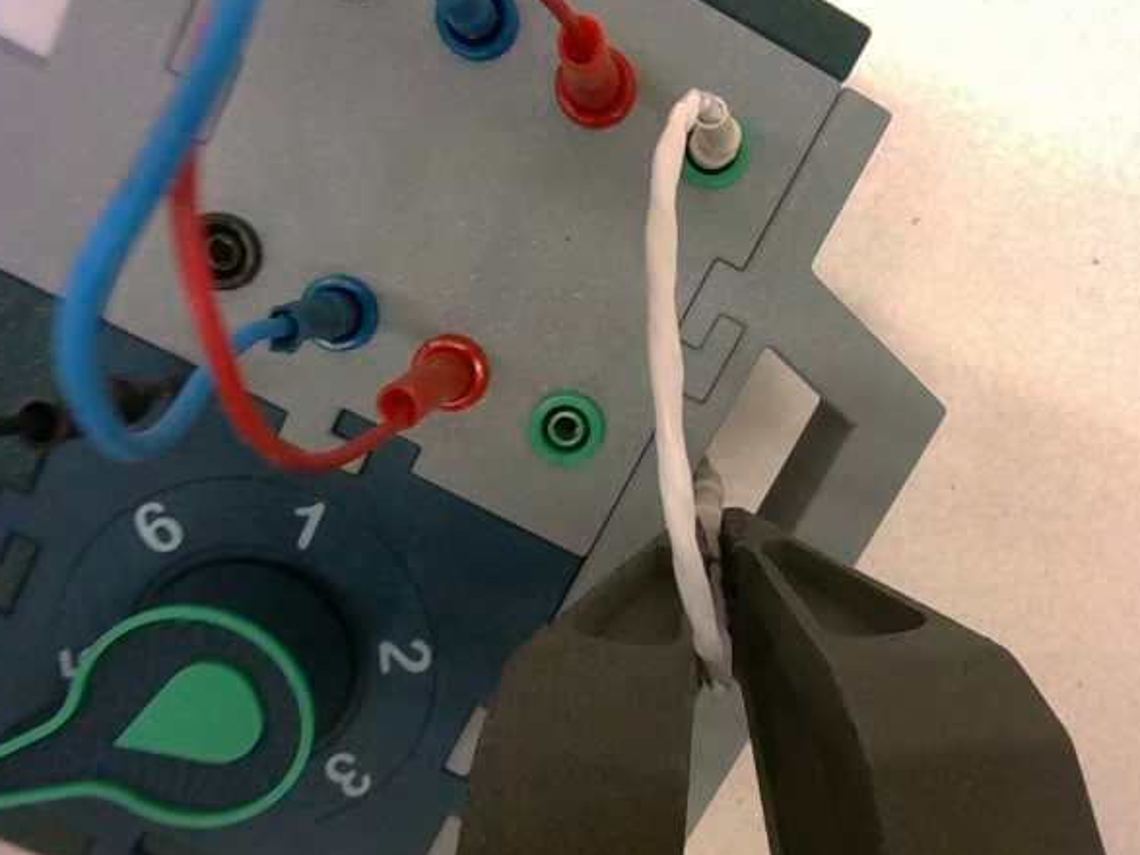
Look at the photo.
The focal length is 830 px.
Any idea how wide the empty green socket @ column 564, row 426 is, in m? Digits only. 0.014
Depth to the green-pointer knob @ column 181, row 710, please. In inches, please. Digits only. 5.5
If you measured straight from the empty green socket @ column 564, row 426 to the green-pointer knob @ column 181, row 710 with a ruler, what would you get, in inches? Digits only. 3.2
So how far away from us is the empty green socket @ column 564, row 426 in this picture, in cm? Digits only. 15.5
